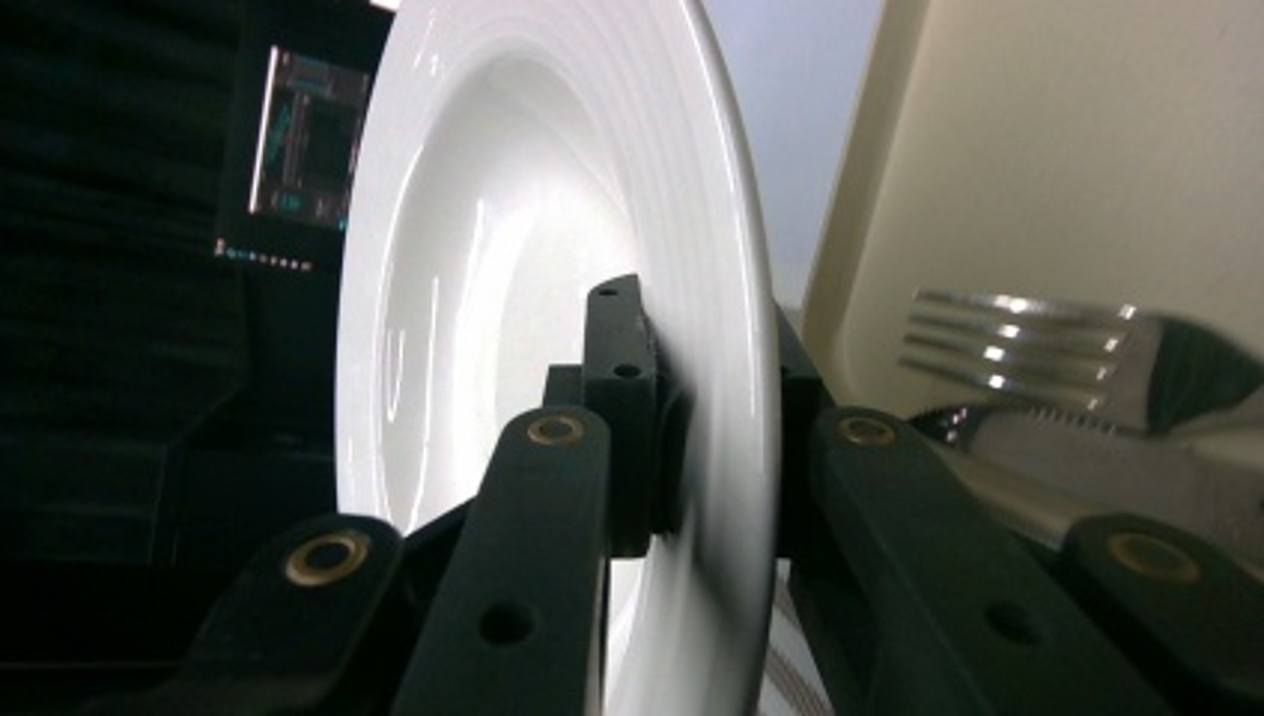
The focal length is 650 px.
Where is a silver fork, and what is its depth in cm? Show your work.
Location: (1122, 365)
Edge pixels: (1073, 411), (1101, 307)
Span in pixels = √((1101 − 1073)² + (411 − 307)²) = 108 px
Physical span ≈ 2.3 cm
Distance from the camera = focal length × physical span / span in pixels = 650 × 2.3 / 108 = 13.8 cm
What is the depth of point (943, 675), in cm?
4.9
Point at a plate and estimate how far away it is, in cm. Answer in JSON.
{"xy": [555, 171], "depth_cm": 17.8}
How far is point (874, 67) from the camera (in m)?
0.20
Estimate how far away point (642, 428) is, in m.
0.08
